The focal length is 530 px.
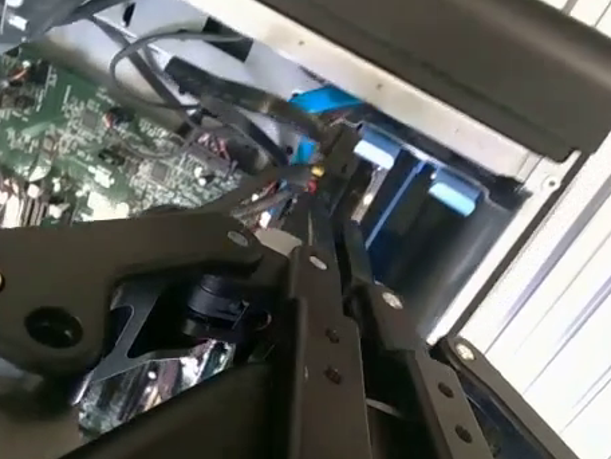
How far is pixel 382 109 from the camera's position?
168 mm

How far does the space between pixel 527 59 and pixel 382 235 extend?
20.0 cm

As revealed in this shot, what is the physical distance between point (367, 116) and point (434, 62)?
0.032m

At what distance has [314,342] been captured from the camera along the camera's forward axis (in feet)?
0.293

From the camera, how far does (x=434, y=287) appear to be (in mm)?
233

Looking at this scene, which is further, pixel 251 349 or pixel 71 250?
pixel 251 349

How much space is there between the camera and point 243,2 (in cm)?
16.9

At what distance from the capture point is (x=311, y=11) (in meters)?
0.164

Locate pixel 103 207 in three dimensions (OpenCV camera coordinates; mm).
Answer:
(-145, -16, 381)

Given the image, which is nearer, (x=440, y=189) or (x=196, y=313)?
(x=196, y=313)

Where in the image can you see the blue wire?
(322,104)

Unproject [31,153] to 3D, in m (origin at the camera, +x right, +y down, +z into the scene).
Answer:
(-0.197, -0.054, 0.382)

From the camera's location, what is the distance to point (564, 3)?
0.959ft

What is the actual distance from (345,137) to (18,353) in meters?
0.142

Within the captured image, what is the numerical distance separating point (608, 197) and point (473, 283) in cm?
19.0

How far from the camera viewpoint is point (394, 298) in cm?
13.0

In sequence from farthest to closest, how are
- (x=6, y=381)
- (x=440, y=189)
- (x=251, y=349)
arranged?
(x=440, y=189) → (x=251, y=349) → (x=6, y=381)

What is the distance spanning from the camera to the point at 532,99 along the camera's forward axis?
156mm
